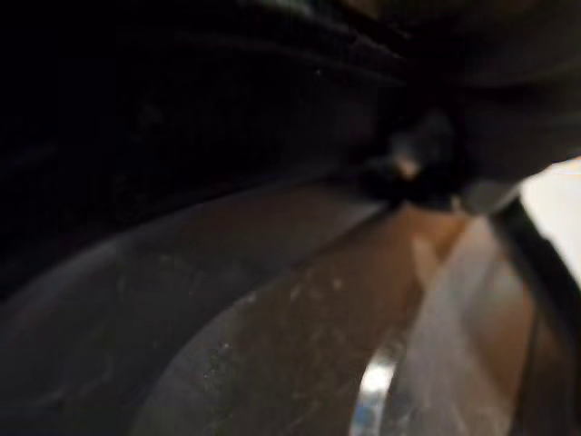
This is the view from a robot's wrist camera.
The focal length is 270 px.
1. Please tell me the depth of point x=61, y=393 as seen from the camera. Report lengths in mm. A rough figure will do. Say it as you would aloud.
fifty-five millimetres
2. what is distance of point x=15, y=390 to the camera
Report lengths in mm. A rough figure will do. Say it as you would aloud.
fifty-three millimetres
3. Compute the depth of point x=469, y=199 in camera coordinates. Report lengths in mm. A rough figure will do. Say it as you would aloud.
sixty-nine millimetres
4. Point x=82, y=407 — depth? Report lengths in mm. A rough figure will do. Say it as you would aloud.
fifty-six millimetres
